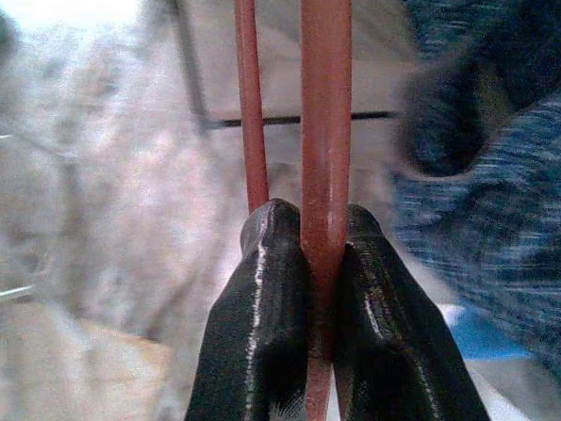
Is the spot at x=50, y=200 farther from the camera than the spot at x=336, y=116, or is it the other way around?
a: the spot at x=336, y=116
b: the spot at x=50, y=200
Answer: b
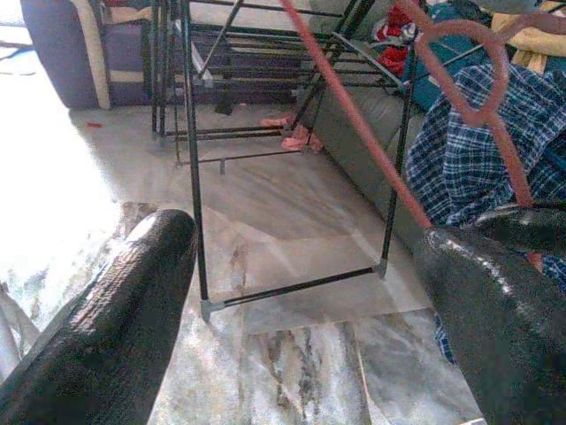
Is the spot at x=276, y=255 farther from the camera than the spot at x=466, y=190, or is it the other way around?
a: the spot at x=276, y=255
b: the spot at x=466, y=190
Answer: a
